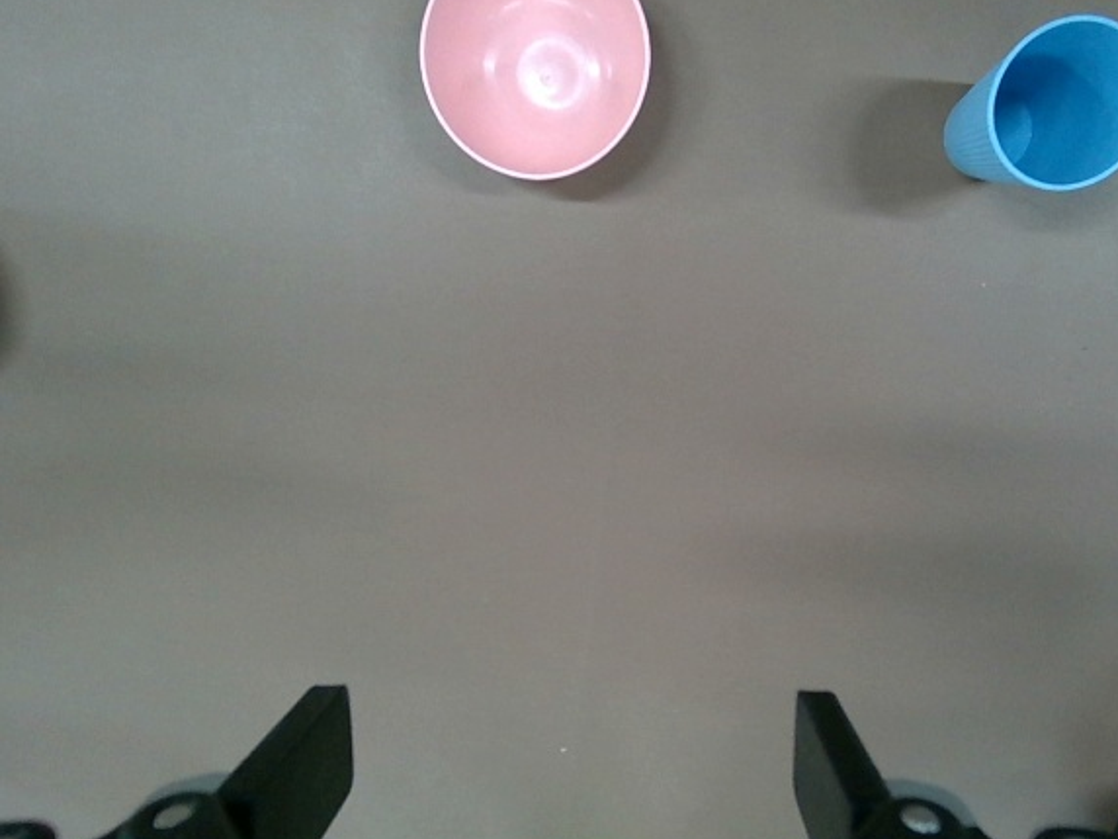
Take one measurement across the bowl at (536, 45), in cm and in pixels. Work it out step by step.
Physical size ~ 13.5 cm
Edge pixels: (421, 69), (647, 69)
Size in the image = 647 - 421 = 226 px
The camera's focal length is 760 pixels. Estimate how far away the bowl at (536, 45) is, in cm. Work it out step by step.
Depth = focal length * physical size / size in the image = 760 * 13.5 / 226 = 45.4 cm
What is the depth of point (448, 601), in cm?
58.9
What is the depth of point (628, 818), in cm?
63.2
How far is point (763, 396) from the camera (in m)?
0.536
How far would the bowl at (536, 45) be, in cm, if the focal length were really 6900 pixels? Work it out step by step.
Depth = focal length * physical size / size in the image = 6900 * 13.5 / 226 = 412.2 cm
